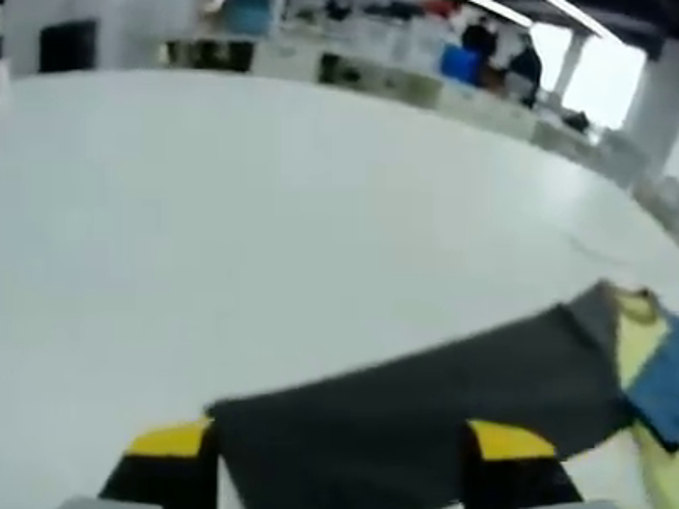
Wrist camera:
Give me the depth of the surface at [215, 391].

Approximately 178 mm.

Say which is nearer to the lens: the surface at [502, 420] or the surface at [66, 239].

The surface at [502, 420].

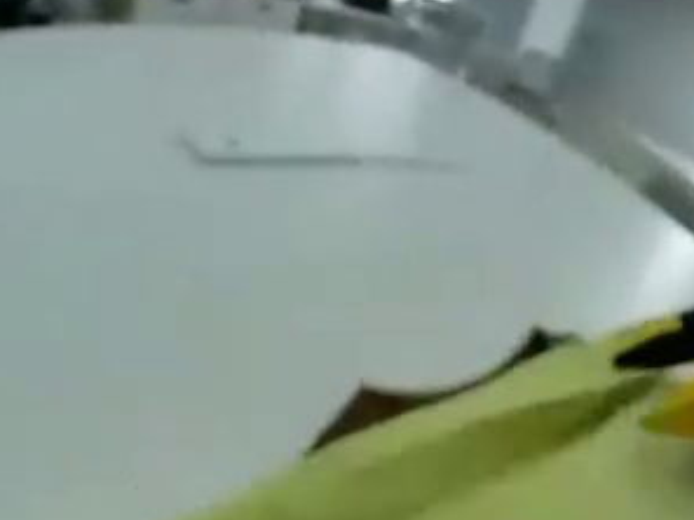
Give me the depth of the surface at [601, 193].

Approximately 627 mm.

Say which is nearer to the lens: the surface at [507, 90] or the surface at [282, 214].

The surface at [282, 214].

